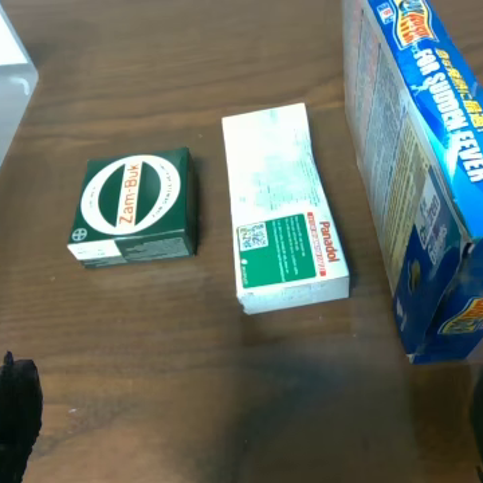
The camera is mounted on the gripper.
Is the white-green Panadol box at (290, 259) narrower than a width of 1 inch? Reply YES or NO.
Answer:
NO
With the gripper camera fixed, should the green Zam-Buk box at (134, 219) be shifted right or left to centre it horizontally?
Answer:
Right
The green Zam-Buk box at (134, 219) is where the white-green Panadol box at (290, 259) has to end up. Which way does it move, left or right?
Answer:
Left
